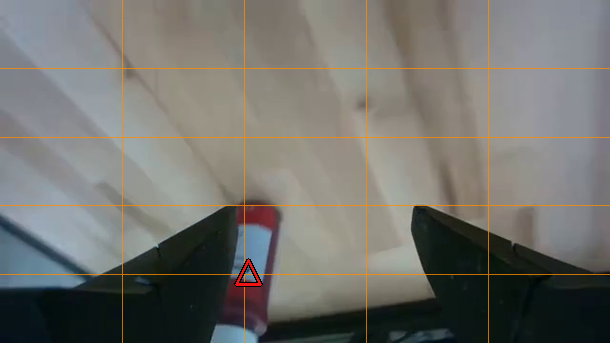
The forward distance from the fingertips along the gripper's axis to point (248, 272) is 4.6cm.
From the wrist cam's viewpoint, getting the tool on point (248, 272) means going down.
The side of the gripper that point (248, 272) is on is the left.
